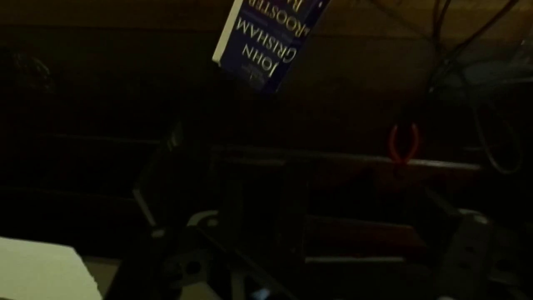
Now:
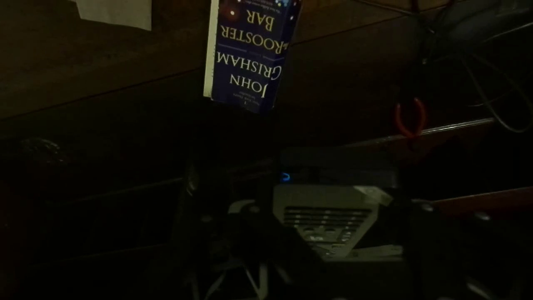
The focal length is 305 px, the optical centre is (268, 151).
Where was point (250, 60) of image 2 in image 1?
[269, 34]
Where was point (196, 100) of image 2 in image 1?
[202, 67]
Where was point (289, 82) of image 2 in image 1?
[298, 73]
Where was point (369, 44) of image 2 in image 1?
[385, 57]
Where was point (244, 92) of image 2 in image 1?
[253, 66]
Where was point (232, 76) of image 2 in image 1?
[246, 45]
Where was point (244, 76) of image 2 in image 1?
[258, 49]
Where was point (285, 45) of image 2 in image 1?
[306, 29]
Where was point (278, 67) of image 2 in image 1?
[293, 50]
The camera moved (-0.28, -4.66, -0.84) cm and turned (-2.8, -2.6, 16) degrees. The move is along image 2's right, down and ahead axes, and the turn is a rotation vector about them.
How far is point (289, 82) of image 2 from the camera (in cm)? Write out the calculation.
Same point in image 1: (298, 73)
Lens distortion: small
Without the rotation = (298, 73) rotated by (2.8, 2.6, -16) degrees = (287, 49)
Parallax in y = 49 − 82 = -33 px
Pixels from centre = 49 − 151 = -102 px
Depth = (focal length × move down − pixels from centre × move ahead) ÷ parallax = (305 × (-4.66) − (-102) × (-0.84)) ÷ (-33) = (-1421.3 − 85.68) ÷ (-33) = -1506.98 ÷ (-33) = 45.7 cm
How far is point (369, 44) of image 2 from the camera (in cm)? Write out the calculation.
Same point in image 1: (385, 57)
Lens distortion: small
Without the rotation = (385, 57) rotated by (2.8, 2.6, -16) degrees = (369, 7)
Parallax in y = 7 − 44 = -37 px
Pixels from centre = 7 − 151 = -144 px
Depth = (focal length × move down − pixels from centre × move ahead) ÷ parallax = (305 × (-4.66) − (-144) × (-0.84)) ÷ (-37) = (-1421.3 − 120.96) ÷ (-37) = -1542.26 ÷ (-37) = 41.7 cm
